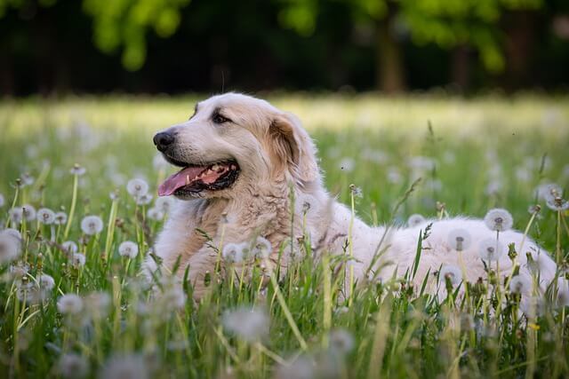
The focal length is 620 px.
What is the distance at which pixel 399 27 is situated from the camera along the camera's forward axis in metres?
36.1

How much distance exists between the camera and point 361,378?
2305mm

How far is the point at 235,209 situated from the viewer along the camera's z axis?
3678mm

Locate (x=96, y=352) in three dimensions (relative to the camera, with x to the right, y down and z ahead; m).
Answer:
(-0.67, 0.59, 2.23)

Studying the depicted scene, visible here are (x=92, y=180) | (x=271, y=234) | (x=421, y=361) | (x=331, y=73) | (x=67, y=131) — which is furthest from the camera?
(x=331, y=73)

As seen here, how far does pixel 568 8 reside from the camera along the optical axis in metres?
29.3

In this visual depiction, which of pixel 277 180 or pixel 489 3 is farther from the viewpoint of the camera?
pixel 489 3

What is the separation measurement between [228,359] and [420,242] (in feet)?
4.26

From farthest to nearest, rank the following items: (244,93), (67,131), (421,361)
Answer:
(67,131)
(244,93)
(421,361)

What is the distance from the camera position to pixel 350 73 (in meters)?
42.1

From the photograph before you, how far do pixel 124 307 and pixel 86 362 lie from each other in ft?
3.32

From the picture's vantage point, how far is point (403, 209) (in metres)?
5.90

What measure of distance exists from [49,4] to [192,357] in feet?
96.0

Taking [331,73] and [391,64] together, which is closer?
[391,64]

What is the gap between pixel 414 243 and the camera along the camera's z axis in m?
3.76

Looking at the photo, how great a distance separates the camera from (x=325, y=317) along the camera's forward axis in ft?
7.54

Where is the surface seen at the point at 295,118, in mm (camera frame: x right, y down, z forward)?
(70, -446, 3918)

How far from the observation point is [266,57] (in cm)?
3678

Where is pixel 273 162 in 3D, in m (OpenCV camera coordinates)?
(-0.07, -0.16, 3.78)

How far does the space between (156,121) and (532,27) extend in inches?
960

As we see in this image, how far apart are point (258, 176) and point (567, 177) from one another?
4.69 m

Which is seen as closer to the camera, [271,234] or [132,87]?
[271,234]

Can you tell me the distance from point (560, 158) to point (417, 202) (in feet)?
13.0
